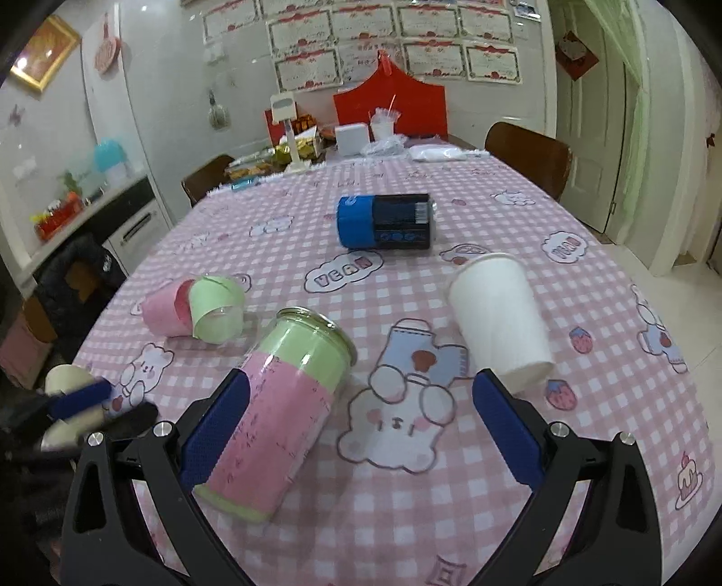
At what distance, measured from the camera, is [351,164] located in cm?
67.4

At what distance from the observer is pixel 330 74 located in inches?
35.41

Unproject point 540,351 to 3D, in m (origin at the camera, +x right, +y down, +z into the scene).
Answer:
(0.111, 0.036, 0.143)

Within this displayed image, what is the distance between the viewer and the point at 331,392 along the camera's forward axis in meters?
0.167

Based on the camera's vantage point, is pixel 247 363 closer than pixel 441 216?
Yes

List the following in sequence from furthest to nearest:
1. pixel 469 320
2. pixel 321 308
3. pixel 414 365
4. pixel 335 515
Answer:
pixel 321 308
pixel 414 365
pixel 469 320
pixel 335 515

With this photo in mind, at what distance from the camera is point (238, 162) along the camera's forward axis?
77.1 centimetres

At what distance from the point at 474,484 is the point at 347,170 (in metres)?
0.664

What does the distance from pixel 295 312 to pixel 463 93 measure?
127.5 centimetres

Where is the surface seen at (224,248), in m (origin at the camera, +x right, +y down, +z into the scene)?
(-0.224, -0.074, 0.419)

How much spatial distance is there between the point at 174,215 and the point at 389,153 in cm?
130.7

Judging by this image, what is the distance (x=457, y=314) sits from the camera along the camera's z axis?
0.205 metres

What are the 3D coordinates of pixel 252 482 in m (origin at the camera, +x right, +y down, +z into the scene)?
(-0.057, 0.100, 0.114)

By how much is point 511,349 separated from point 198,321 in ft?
0.825

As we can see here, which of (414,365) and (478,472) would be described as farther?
(414,365)

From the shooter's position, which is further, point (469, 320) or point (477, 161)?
point (477, 161)

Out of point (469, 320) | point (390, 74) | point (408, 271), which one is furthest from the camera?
point (390, 74)

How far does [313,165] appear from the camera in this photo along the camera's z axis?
0.714 metres

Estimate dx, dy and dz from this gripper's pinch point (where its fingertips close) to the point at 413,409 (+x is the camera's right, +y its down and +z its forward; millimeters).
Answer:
(37, 46, 57)

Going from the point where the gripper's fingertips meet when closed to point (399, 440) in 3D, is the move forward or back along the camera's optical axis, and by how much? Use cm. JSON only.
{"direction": "forward", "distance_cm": 4.0}

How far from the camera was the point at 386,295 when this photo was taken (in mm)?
280

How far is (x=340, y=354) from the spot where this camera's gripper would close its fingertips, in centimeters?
5.0

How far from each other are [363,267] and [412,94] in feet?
2.822

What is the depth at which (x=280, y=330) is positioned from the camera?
6.82 inches

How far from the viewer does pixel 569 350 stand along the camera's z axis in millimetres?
191

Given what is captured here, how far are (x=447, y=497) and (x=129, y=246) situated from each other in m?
1.514

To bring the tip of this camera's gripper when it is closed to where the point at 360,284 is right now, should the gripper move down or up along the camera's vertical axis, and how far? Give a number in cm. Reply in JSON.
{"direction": "up", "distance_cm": 4.7}
